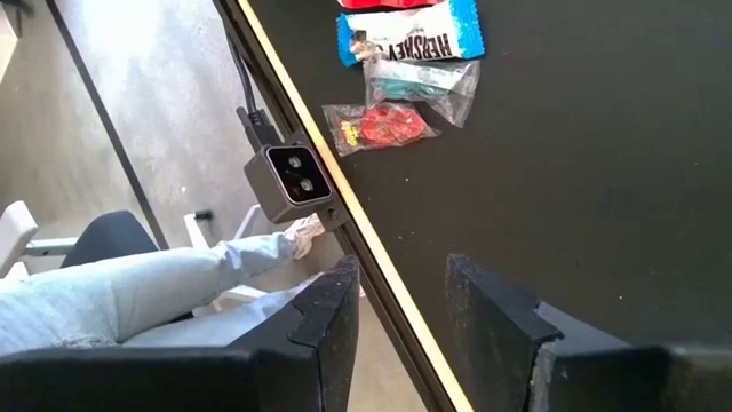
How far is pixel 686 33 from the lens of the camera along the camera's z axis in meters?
0.174

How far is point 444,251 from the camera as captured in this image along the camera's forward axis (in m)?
0.245

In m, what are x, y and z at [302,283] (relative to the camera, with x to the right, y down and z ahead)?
(-0.269, 0.287, 1.405)

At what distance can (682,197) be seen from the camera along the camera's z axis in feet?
0.600

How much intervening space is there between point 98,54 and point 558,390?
94.98 inches

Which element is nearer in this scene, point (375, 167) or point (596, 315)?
point (596, 315)

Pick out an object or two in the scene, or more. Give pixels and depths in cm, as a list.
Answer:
- blue-and-white packet (411, 38): 21.8 cm

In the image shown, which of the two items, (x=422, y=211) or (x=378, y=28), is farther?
(x=422, y=211)

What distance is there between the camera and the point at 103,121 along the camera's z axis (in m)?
1.901

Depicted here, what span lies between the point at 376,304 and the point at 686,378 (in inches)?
9.74

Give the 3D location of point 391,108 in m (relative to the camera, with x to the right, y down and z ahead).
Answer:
(0.011, -0.062, 0.230)

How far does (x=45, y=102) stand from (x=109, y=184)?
29.93 inches

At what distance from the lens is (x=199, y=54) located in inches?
59.11

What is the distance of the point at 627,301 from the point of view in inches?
7.87

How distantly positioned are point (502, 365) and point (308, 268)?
134.1cm

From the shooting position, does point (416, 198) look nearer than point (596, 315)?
No

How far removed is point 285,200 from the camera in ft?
0.766

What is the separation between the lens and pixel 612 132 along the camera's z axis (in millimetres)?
193
